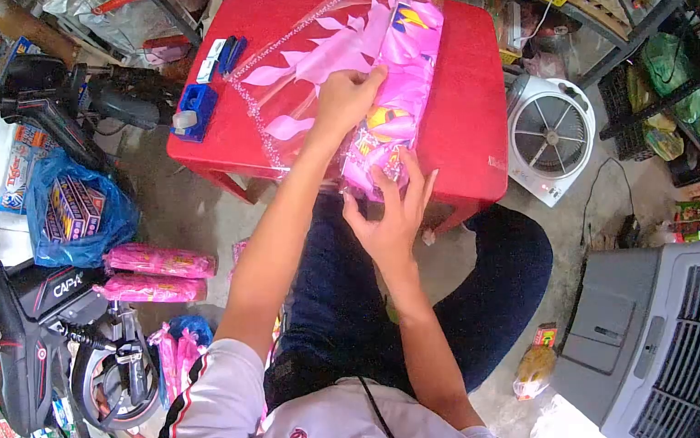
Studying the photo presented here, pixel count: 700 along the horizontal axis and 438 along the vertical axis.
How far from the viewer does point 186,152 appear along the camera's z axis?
17.85 inches

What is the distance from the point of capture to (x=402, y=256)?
386 mm

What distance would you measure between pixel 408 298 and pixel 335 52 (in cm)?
41.3

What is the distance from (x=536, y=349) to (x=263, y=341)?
1017mm

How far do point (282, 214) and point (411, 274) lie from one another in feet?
0.670

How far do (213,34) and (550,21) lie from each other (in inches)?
39.46

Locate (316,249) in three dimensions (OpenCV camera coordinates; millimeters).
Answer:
(-72, 68, 617)

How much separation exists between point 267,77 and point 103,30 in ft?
3.994

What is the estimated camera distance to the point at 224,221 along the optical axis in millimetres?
923

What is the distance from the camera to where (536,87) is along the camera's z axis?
643 millimetres

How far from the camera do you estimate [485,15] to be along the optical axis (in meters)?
0.427

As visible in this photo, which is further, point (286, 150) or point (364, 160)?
point (286, 150)

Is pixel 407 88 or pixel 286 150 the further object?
pixel 286 150

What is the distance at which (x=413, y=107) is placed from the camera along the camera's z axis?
0.373m

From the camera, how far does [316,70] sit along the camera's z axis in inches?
16.35

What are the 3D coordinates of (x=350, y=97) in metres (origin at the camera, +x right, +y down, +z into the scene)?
(0.003, -0.152, 0.331)

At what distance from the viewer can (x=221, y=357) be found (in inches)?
9.55

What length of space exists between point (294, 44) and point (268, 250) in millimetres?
391

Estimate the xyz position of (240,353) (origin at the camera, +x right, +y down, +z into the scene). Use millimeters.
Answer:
(-113, 144, 259)

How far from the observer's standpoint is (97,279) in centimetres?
55.1
